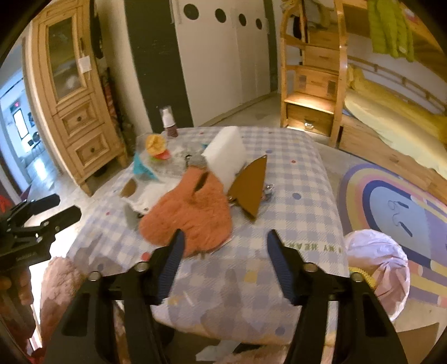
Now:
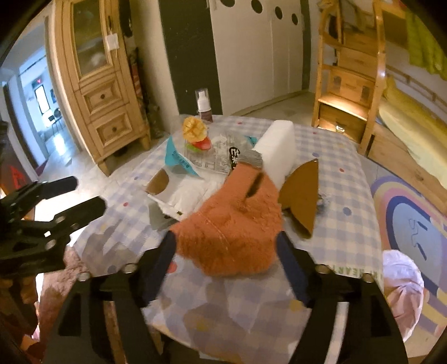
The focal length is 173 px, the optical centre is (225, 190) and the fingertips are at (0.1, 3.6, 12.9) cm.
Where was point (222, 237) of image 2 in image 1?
[176, 222]
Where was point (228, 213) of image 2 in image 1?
[180, 204]
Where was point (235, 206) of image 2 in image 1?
[186, 199]
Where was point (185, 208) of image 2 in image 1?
[150, 205]
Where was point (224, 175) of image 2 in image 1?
[181, 178]
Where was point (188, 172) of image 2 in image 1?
[152, 179]
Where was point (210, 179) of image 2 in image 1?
[170, 182]
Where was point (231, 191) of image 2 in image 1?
[182, 188]
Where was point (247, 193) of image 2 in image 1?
[195, 189]
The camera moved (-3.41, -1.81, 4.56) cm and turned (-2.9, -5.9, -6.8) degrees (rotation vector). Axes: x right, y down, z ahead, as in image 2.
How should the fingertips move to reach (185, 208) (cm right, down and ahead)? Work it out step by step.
Same point in image 1: (150, 205)
Lens distortion: small
Corrected for the turn = (150, 205) rotated by (2.9, 5.9, 6.8) degrees = (170, 188)
Shift in y = 188 - 208 = -20 px
Pixels from centre = 188 - 190 = -2 px
Depth = (focal length · move down - pixels from centre · move ahead) / shift = (173 · (-1.81) - (-2) · 4.56) / (-20) = (-313.13 - (-9.12)) / (-20) = -304.01 / (-20) = 15.2 cm
Right of the camera ≈ -3.7 cm
Down from the camera ≈ 1.6 cm
From the fingertips = (right, down, depth) - fingertips = (-3.7, 1.6, 15.2) - (0.1, 3.6, 12.9) = (-3.8, -2.0, 2.3) cm
Would closing now pinch that exact spot? no
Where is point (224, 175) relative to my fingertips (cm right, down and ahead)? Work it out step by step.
Same point in image 1: (181, 178)
Lens distortion: small
Corrected for the turn = (181, 178) rotated by (2.9, 5.9, 6.8) degrees = (202, 165)
Shift in x = 202 - 224 = -22 px
Pixels from centre = 202 - 225 = -23 px
Depth = (focal length · move right - pixels from centre · move ahead) / shift = (173 · (-3.41) - (-23) · 4.56) / (-22) = (-589.93 - (-104.88)) / (-22) = -485.05 / (-22) = 22.0 cm
Right of the camera = (x - centre x) · depth / focal length = (224 - 225) · 22.0 / 173 = -0.1 cm
Down from the camera = (y - centre y) · depth / focal length = (175 - 190) · 22.0 / 173 = -1.9 cm
From the fingertips = (right, down, depth) - fingertips = (-0.1, -1.9, 22.0) - (0.1, 3.6, 12.9) = (-0.2, -5.5, 9.1) cm
Would closing now pinch that exact spot? no
